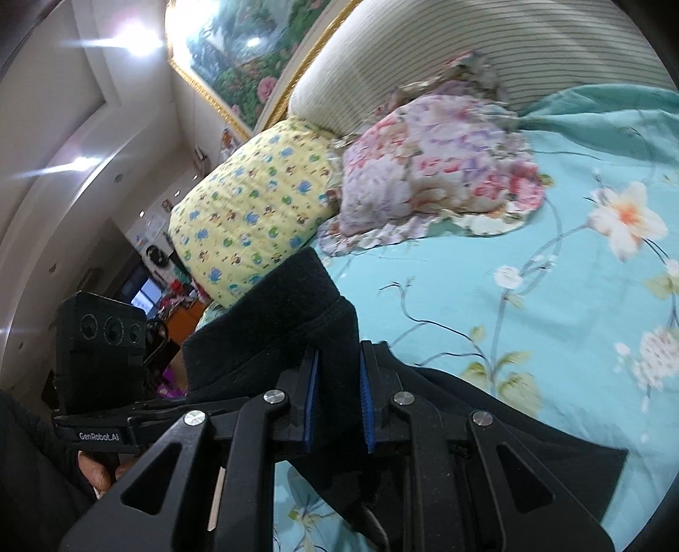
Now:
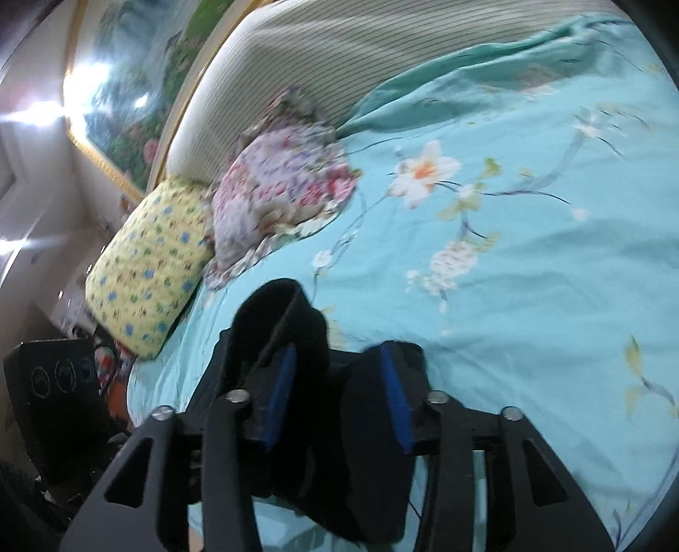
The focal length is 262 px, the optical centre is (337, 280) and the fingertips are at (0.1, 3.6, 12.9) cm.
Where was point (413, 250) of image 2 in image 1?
[622, 316]
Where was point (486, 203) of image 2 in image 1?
out of view
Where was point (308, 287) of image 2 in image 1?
[490, 310]
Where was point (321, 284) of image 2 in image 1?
[513, 316]
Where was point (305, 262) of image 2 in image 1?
[484, 272]
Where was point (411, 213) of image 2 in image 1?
[618, 265]
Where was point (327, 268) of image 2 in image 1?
[518, 294]
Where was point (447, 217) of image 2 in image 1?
[656, 291]
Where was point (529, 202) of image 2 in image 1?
out of view
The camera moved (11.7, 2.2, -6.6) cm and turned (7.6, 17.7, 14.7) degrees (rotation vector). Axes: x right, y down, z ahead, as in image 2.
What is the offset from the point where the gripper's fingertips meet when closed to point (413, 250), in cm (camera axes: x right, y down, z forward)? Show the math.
Same point in image 1: (622, 316)
Lens distortion: too large to triangulate
Estimated depth ≈ 23.2 cm
Right of the camera ≈ 7.0 cm
Down from the camera ≈ -2.7 cm
Offset = (right, down, depth) - fingertips = (7.0, -2.7, 23.2) - (0.1, 3.6, 12.9) = (6.9, -6.3, 10.3) cm
Between the fingers? no
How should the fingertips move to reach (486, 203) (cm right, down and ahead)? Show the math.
Same point in image 1: out of view, so can't triangulate
Estimated depth ≈ 18.9 cm
Right of the camera ≈ 12.7 cm
Down from the camera ≈ -6.5 cm
Offset = (right, down, depth) - fingertips = (12.7, -6.5, 18.9) - (0.1, 3.6, 12.9) = (12.6, -10.1, 6.0) cm
Between the fingers? no
